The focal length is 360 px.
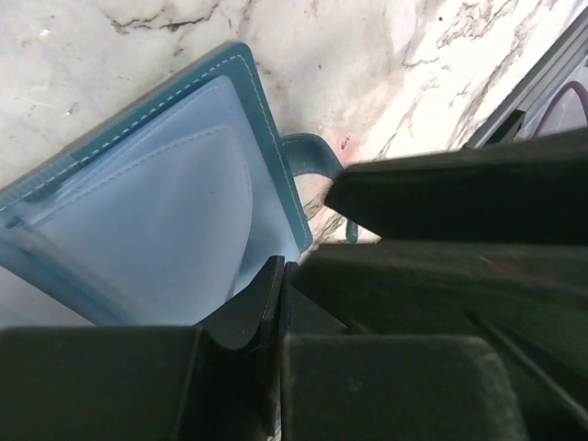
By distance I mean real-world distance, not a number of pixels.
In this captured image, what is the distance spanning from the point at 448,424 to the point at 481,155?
0.073 meters

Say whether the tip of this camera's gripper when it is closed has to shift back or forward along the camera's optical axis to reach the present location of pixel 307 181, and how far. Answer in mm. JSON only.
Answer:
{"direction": "forward", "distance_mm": 19}

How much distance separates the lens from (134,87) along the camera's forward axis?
9.4 cm

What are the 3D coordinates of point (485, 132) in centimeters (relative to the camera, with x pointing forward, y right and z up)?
(32.0, 16.9, 8.3)

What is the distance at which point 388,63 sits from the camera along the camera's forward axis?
0.557 ft

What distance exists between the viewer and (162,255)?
0.118 m

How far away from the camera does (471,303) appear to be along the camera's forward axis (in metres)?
0.064

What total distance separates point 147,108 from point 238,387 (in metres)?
0.077

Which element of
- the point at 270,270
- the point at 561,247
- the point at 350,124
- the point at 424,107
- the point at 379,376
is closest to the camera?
the point at 379,376

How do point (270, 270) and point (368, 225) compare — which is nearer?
point (368, 225)

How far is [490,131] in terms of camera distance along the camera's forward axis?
0.325 metres

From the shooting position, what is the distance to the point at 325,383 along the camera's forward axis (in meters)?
0.031

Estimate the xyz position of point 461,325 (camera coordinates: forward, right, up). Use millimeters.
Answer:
(69, 32, -19)

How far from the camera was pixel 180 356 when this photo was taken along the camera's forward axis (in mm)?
34

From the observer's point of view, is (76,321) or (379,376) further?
(76,321)

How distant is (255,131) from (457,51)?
0.520 feet

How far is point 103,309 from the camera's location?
0.111 m

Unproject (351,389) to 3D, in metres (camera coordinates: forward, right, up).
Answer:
(0.031, 0.005, -0.014)

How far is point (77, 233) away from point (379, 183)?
81 mm

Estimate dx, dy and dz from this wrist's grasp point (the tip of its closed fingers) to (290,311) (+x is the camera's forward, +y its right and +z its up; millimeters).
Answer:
(-60, 5, -3)

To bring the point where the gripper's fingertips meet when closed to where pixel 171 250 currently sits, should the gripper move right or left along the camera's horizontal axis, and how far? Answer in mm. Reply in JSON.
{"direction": "left", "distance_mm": 35}

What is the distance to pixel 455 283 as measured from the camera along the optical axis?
6.3 cm

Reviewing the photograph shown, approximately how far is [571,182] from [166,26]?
0.342ft

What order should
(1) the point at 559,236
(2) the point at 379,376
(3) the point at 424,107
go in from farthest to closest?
1. (3) the point at 424,107
2. (1) the point at 559,236
3. (2) the point at 379,376

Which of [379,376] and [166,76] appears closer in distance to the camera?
[379,376]

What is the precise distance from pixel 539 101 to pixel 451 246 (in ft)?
1.458

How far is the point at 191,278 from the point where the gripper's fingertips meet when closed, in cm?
3.6
